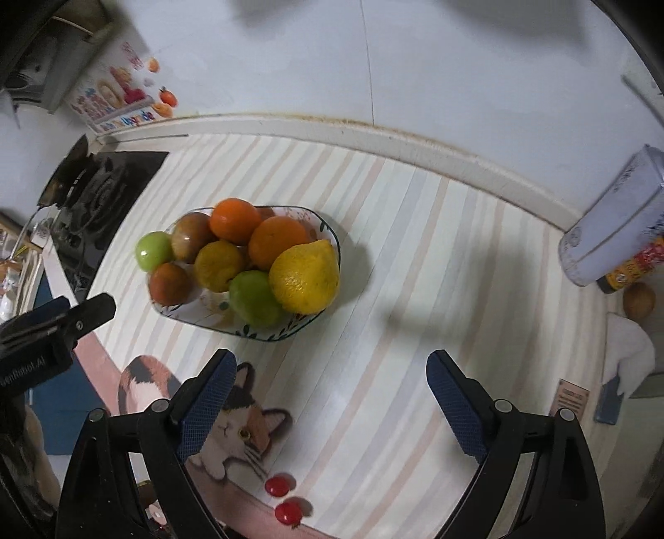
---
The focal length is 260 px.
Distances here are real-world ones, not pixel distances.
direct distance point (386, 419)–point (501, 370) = 5 inches.
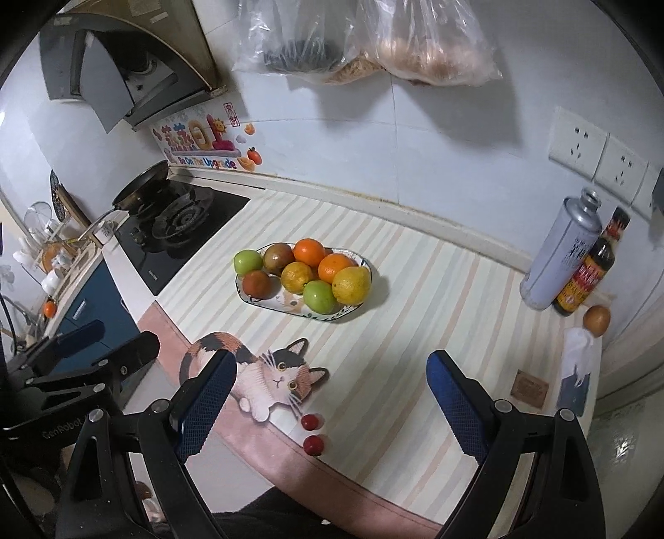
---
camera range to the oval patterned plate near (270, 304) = 19 inches.
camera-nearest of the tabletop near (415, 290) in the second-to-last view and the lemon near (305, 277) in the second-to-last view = The lemon.
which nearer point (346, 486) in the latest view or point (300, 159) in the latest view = Point (346, 486) in the latest view.
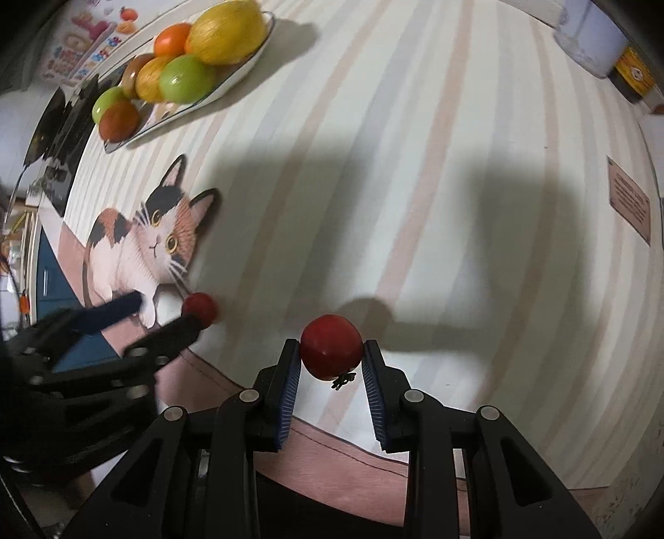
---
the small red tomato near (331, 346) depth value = 4 inches.
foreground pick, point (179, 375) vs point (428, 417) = Point (428, 417).
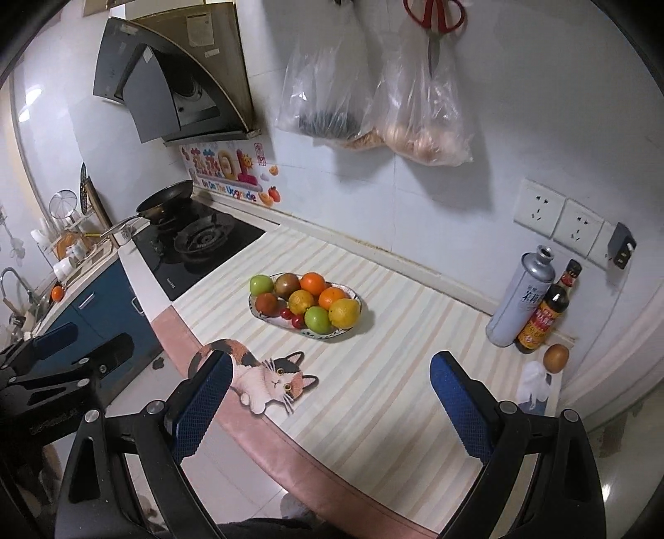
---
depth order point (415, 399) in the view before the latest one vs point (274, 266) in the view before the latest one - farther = Point (274, 266) in the view before the latest one.
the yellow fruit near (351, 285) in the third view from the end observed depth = 16 inches.
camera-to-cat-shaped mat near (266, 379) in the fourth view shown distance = 19 inches.
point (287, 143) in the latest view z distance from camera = 25 inches.
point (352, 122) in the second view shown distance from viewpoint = 17 inches.
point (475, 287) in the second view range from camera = 17 inches.
